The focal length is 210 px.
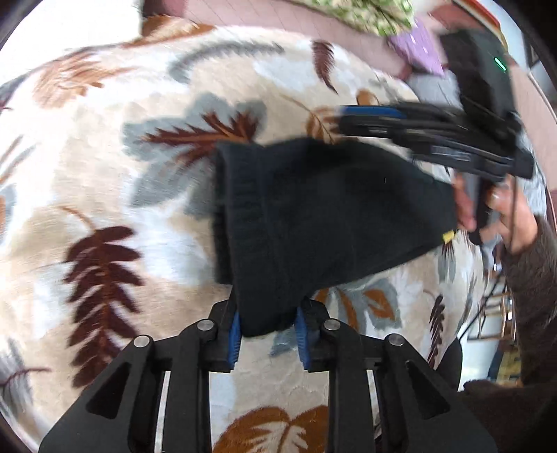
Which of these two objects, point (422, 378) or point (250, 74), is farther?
point (250, 74)

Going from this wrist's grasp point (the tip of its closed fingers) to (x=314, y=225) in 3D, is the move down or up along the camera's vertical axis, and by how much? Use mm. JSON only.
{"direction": "up", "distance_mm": 36}

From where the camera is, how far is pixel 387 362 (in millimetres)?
53

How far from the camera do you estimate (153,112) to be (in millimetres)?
161

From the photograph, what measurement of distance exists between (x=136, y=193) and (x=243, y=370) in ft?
0.50

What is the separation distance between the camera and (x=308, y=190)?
162 mm

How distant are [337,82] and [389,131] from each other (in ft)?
0.75

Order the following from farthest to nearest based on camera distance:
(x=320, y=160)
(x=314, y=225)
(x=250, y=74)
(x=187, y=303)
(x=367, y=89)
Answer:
(x=367, y=89)
(x=250, y=74)
(x=320, y=160)
(x=314, y=225)
(x=187, y=303)

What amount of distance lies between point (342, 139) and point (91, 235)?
282 millimetres

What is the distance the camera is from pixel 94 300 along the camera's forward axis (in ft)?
0.33

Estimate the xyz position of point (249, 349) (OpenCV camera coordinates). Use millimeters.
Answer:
(-13, 87, 136)

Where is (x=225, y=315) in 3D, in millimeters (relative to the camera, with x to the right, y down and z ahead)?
(-18, 36, 82)

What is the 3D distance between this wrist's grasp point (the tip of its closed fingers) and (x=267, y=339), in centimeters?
4.9

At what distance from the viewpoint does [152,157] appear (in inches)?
5.94

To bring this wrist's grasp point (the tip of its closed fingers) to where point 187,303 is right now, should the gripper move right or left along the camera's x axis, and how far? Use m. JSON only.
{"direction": "left", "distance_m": 0.054}

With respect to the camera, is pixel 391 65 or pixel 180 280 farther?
pixel 391 65

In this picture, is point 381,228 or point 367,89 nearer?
point 381,228

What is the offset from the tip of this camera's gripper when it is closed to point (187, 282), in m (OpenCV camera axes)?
(-0.054, 0.002, 0.004)

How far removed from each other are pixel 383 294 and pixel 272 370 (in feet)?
0.46

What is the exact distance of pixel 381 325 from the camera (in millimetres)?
184

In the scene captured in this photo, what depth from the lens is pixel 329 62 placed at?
1.051ft

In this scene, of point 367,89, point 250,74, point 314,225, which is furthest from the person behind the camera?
point 367,89

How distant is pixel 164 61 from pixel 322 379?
382 mm

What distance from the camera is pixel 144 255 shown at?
127mm

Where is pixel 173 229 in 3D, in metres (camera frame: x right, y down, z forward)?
(-0.066, 0.001, 0.141)

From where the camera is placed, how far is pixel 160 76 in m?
0.17

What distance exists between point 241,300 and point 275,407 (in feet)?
0.36
